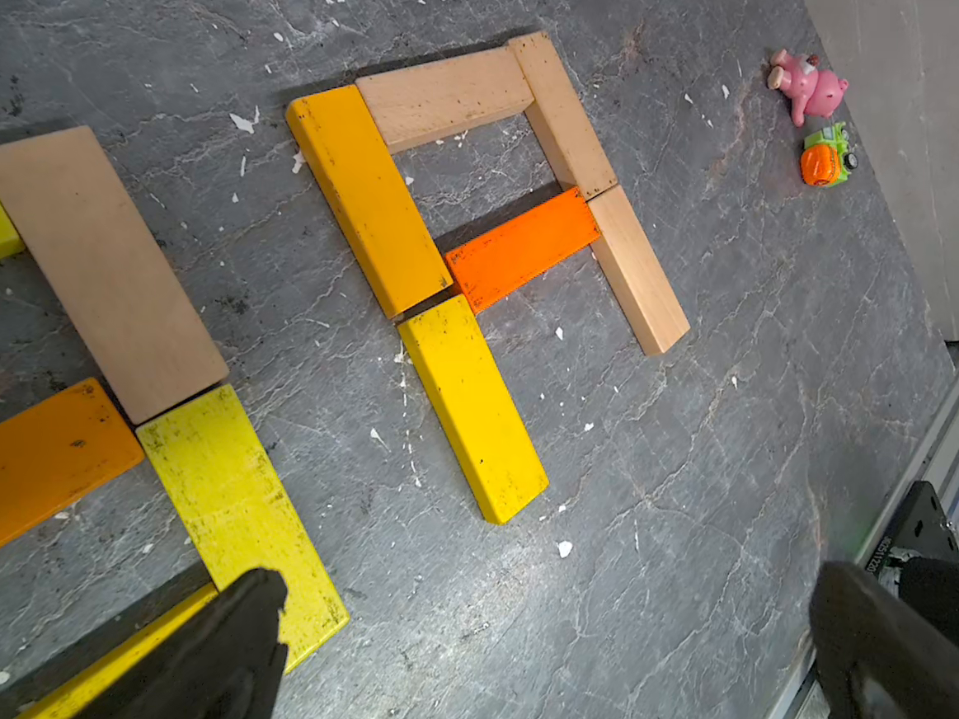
[INFO] end effector to the orange bar at (550, 232) axial (millimetres): 201
